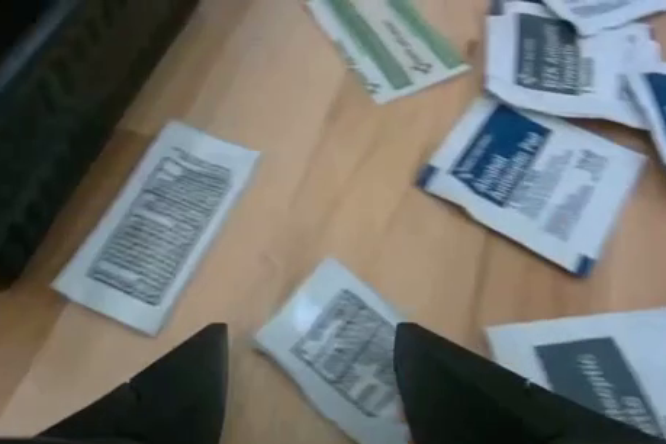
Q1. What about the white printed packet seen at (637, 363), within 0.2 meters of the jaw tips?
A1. Yes.

